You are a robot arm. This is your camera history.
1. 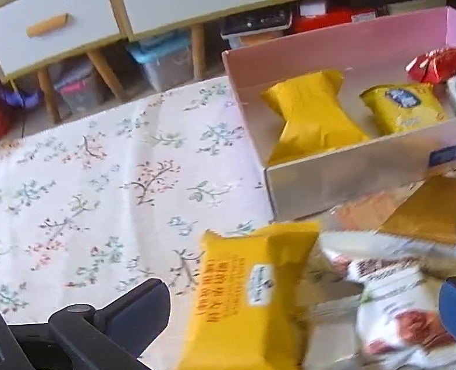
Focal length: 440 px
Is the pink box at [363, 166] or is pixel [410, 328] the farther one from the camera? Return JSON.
{"value": "pink box at [363, 166]"}
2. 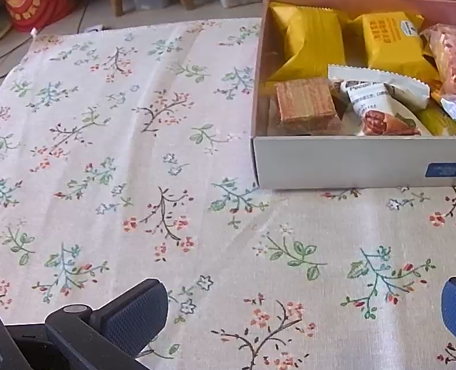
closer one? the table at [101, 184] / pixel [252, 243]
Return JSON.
{"value": "pixel [252, 243]"}
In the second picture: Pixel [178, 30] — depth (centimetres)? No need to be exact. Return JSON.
{"value_cm": 44}
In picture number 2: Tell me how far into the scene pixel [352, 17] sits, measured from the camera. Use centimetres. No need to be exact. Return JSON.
{"value_cm": 37}
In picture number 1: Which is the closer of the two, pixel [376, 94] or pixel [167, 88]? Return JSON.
{"value": "pixel [376, 94]"}
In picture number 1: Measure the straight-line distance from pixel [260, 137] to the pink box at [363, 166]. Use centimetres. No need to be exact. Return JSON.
{"value_cm": 12}
